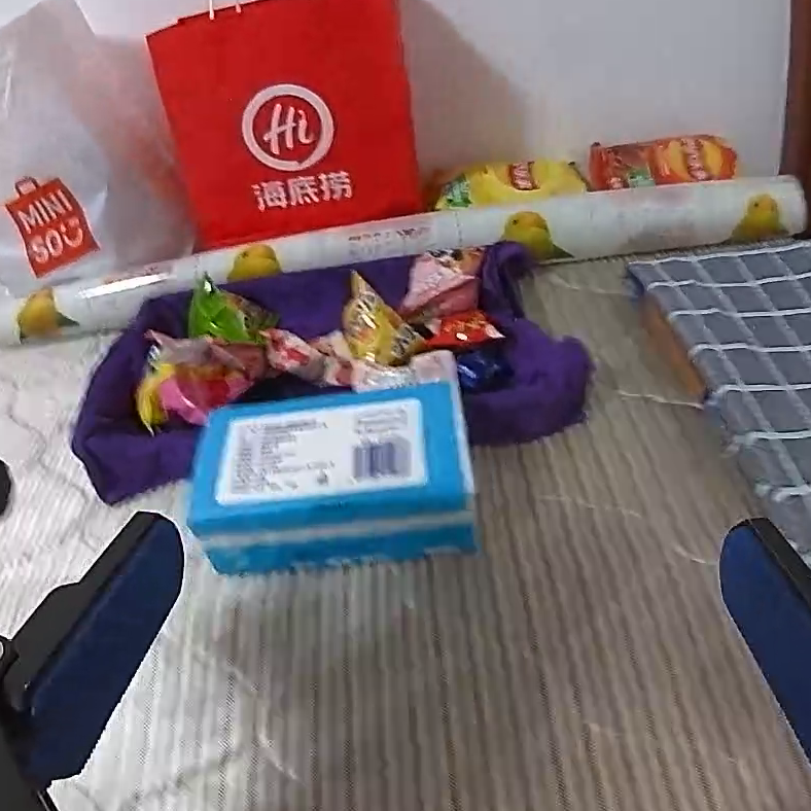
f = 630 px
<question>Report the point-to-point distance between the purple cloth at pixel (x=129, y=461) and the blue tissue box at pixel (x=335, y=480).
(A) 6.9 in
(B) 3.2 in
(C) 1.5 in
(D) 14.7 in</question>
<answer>(A)</answer>
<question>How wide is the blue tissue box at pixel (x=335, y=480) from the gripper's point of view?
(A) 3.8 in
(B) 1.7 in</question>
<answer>(A)</answer>
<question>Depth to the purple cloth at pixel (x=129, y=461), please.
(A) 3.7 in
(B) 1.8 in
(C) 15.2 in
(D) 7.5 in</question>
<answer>(C)</answer>
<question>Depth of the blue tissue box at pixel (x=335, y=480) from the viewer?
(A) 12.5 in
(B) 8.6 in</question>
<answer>(A)</answer>
